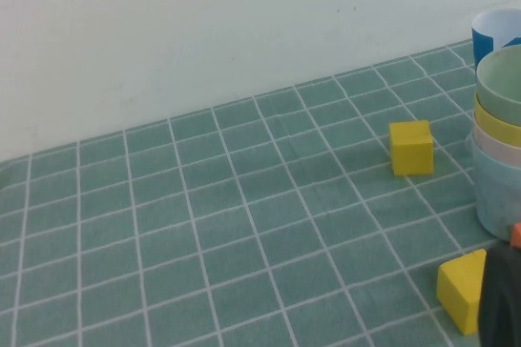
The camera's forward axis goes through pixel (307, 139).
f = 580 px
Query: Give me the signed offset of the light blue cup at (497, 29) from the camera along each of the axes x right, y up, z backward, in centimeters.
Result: (16.3, 9.6, -50.3)
